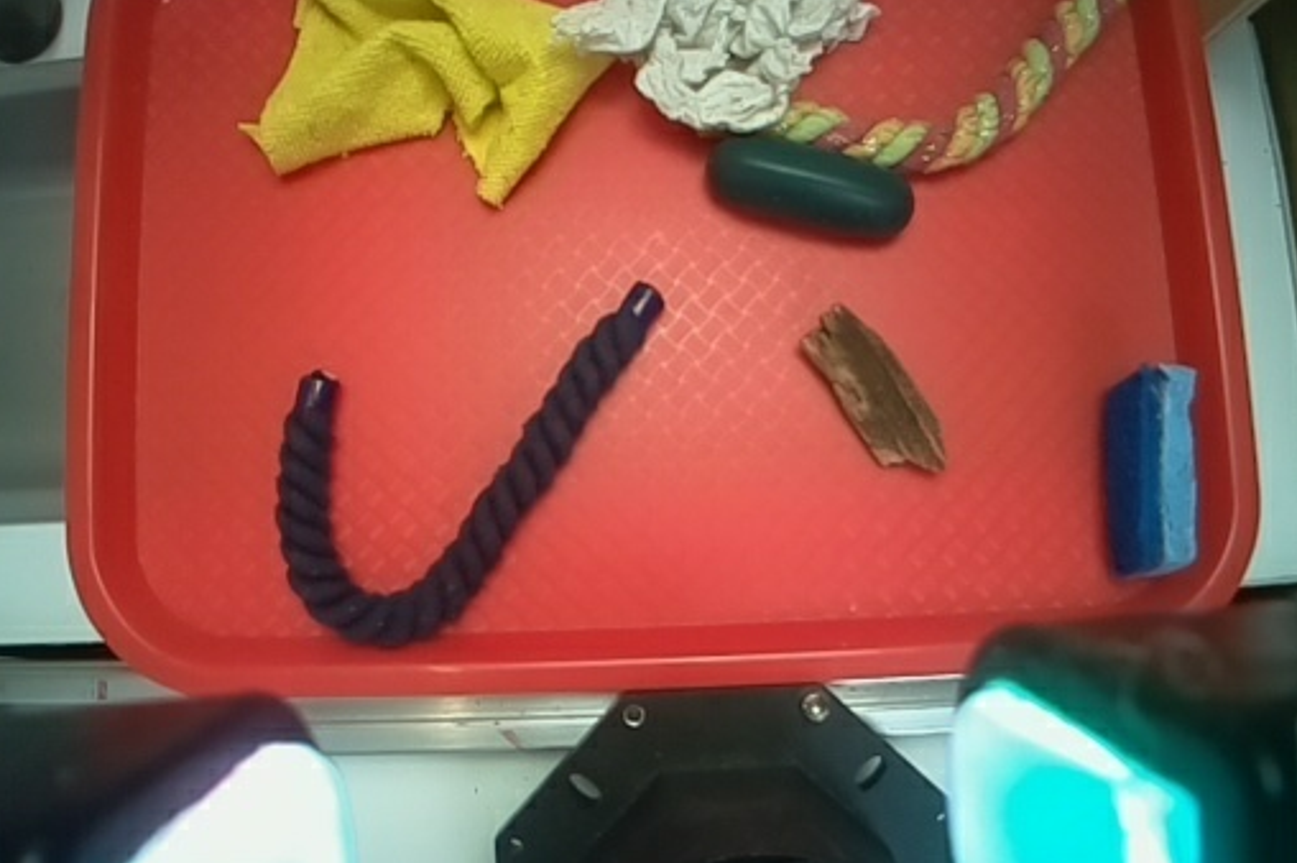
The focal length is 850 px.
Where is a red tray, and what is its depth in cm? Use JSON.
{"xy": [190, 619], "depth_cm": 28.3}
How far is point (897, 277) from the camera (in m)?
0.29
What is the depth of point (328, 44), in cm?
29.4
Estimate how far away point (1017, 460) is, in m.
0.29
